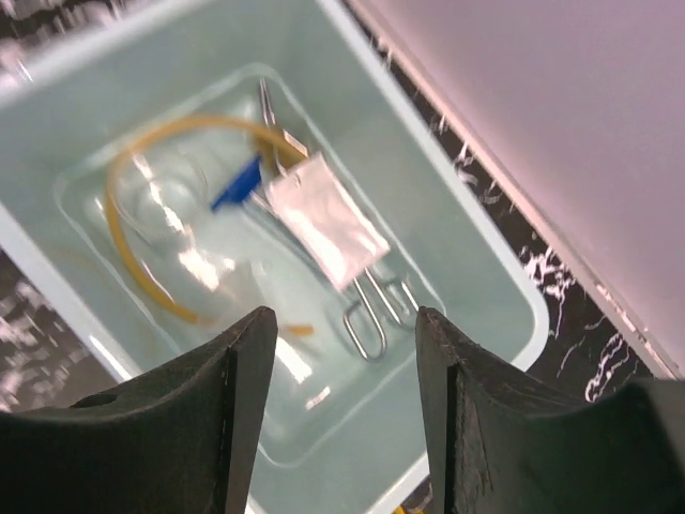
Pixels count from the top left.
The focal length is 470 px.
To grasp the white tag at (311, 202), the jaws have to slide left.
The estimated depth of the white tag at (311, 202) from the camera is 36.6 centimeters.
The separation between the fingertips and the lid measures 31.3 centimeters.
